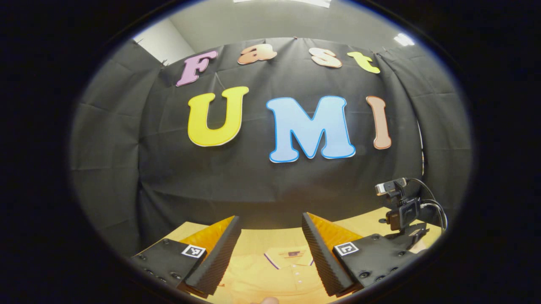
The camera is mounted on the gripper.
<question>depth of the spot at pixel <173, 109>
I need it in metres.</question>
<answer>0.635 m</answer>
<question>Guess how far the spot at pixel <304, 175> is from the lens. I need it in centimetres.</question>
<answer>55.1 cm</answer>
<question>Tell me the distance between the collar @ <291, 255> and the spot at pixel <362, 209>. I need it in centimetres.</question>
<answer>44.7 cm</answer>
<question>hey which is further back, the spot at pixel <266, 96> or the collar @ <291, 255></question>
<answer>the spot at pixel <266, 96></answer>
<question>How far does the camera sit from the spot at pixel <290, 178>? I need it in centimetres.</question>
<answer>55.5 cm</answer>
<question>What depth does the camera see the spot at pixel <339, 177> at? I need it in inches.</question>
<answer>21.4 in</answer>
